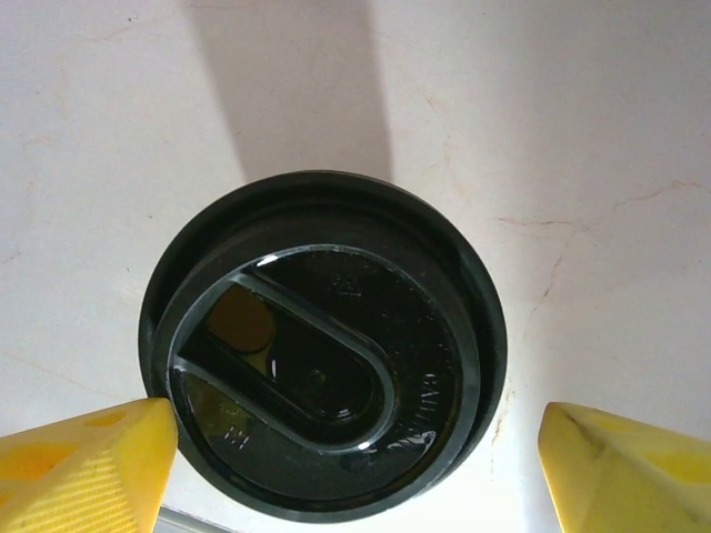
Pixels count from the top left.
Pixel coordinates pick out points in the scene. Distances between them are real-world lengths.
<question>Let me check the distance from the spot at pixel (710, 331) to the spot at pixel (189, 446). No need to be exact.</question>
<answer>Close to 243mm.</answer>
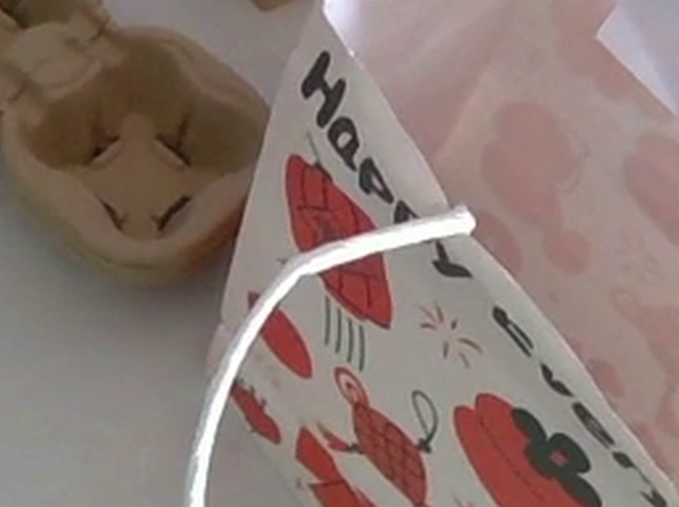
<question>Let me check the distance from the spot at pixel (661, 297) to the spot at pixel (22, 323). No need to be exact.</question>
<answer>Close to 270mm.</answer>
